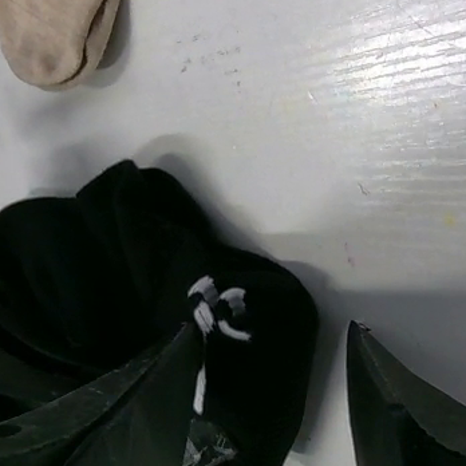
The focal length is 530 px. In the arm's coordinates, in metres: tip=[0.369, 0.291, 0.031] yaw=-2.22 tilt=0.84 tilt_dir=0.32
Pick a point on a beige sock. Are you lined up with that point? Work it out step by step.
Beige sock: pixel (54, 3)
Going straight down, the gripper lands at: (270, 339)
Offset right in the image ≈ -0.109 m
Offset up in the image ≈ 0.088 m
Image right, in the arm's axes = (cos(yaw), sin(yaw)) = (cos(-2.22), sin(-2.22)) = (-0.605, -0.797)
Image up, in the arm's axes = (-sin(yaw), cos(yaw)) = (0.797, -0.605)
Move = offset right * image right + offset up * image up = -0.109 * (-0.605, -0.797) + 0.088 * (0.797, -0.605) = (0.136, 0.034) m
Goal = tip + move = (0.369, 0.291) + (0.136, 0.034) = (0.505, 0.325) m
Distance to move = sqrt(0.136^2 + 0.034^2) = 0.140 m
Lined up (within 0.02 m)? 0.140 >= 0.02, so no
